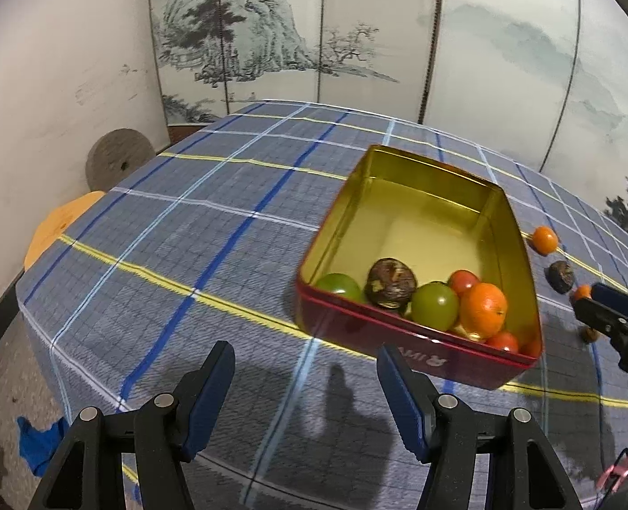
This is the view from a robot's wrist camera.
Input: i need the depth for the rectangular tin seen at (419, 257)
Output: 0.244 m
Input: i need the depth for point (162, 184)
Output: 0.323 m
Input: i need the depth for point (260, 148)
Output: 0.396 m
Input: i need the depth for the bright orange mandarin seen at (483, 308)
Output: 0.154 m
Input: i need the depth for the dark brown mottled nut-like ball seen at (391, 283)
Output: 0.193 m
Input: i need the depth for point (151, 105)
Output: 1.272 m
